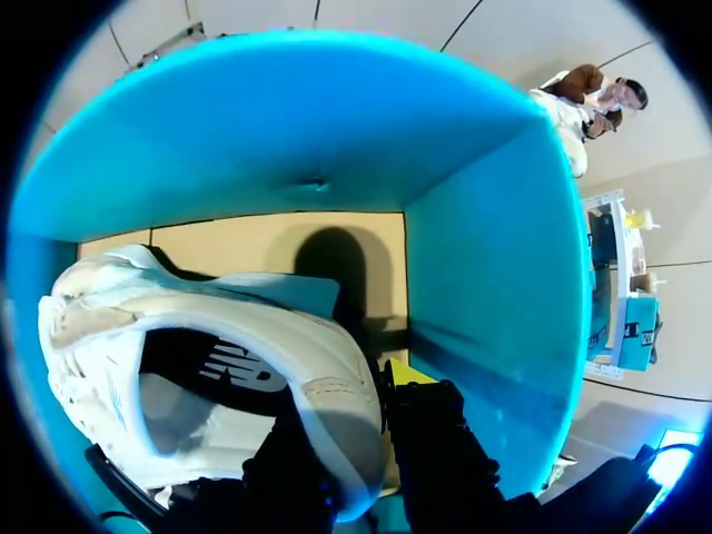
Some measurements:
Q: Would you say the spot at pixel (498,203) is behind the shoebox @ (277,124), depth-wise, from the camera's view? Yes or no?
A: Yes.
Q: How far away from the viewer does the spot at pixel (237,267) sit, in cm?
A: 14.5
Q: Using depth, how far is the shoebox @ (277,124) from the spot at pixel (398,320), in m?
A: 0.152
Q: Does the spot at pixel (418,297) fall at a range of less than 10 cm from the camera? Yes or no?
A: No.
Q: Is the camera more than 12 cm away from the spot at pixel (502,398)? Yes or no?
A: No.
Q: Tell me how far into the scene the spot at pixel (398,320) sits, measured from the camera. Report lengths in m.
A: 0.175
